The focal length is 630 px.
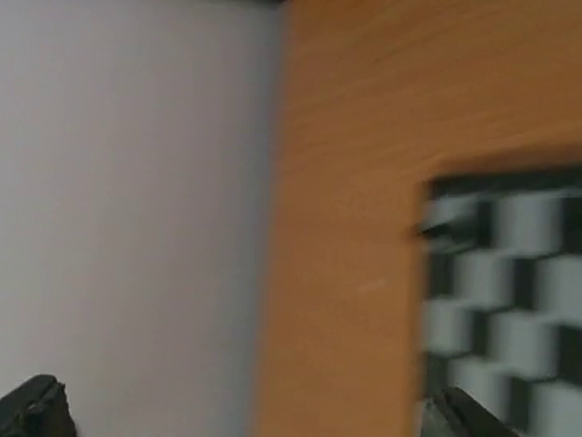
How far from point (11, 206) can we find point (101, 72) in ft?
0.581

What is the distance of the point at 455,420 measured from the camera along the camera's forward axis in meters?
0.082

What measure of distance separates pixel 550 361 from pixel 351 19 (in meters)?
0.321

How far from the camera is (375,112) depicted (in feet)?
1.579

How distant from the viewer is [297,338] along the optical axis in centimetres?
57.4

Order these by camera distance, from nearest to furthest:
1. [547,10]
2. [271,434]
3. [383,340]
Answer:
1. [547,10]
2. [383,340]
3. [271,434]

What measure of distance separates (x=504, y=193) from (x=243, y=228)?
0.458m

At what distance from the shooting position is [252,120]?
763 mm

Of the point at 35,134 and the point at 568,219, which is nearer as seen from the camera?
the point at 568,219

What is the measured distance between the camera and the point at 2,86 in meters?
0.636

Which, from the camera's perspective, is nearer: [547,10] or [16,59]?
[547,10]

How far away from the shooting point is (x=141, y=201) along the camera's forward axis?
0.709 meters

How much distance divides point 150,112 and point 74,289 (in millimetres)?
218

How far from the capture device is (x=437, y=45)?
0.420 m

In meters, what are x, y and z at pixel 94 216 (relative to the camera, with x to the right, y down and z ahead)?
(-0.221, -0.003, 0.687)

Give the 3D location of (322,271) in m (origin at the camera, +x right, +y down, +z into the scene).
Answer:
(0.026, 0.045, 0.539)

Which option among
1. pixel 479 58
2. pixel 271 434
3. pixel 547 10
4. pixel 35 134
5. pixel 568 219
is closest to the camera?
pixel 568 219

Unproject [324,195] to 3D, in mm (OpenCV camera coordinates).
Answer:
(28, -20, 545)

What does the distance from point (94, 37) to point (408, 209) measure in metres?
0.428

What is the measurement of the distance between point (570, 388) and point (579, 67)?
15.7cm

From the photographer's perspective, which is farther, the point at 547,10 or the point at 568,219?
the point at 547,10

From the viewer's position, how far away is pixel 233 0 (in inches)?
29.27

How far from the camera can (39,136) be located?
2.152 feet
